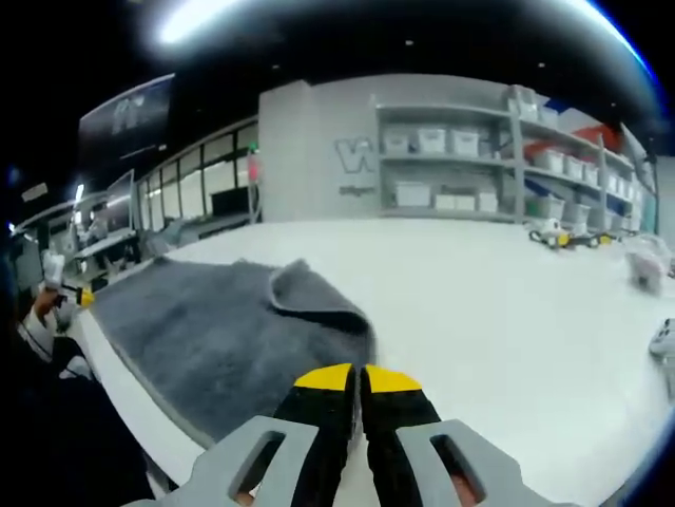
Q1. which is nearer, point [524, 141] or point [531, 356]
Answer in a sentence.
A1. Point [531, 356] sits closer.

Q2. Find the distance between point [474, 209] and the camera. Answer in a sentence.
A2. It's 2.17 m away.

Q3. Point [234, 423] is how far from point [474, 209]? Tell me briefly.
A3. Around 2.60 m.

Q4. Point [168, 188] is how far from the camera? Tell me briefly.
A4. 3.62 m or so.

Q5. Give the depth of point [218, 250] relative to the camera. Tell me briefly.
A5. Maybe 0.64 m.

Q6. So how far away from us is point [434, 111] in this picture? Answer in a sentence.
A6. The depth is 1.84 m.

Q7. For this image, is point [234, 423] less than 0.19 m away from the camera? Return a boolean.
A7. True

